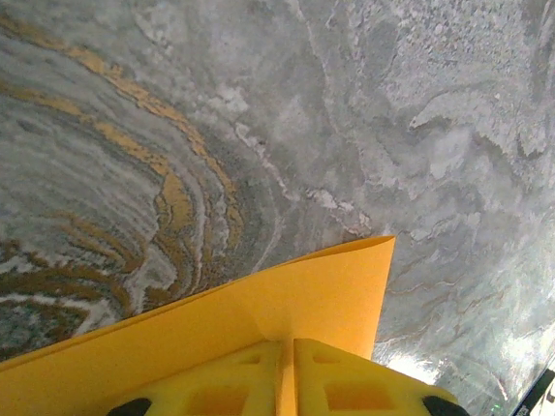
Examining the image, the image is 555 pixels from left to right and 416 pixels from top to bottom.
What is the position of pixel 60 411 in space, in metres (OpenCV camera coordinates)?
(-0.035, 0.033, 0.059)

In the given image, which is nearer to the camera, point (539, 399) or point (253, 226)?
point (253, 226)

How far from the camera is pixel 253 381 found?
0.068 m

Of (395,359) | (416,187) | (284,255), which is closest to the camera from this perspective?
(284,255)

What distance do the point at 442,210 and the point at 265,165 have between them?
0.080 metres

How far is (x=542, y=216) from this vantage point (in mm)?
213

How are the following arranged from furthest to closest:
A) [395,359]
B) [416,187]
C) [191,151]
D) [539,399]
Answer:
[539,399]
[395,359]
[416,187]
[191,151]

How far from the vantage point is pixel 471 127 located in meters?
0.124

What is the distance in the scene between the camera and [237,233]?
73 millimetres

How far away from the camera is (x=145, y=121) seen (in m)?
0.056

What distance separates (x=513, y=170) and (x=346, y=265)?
10.9 cm

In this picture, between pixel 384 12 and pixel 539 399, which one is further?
pixel 539 399

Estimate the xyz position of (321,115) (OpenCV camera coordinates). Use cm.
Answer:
(0.9, -1.9, 7.9)

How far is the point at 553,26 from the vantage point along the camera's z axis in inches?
5.62

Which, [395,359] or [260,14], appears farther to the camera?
[395,359]

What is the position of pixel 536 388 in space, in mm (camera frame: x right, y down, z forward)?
(274, 191, 392)

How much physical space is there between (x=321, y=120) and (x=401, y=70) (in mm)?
28

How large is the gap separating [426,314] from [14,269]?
138mm

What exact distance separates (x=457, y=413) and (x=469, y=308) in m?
0.135

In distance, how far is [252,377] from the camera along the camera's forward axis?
0.070 m

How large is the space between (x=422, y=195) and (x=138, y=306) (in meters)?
0.088

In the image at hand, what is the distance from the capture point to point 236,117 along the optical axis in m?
0.066

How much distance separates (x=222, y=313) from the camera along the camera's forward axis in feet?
0.247
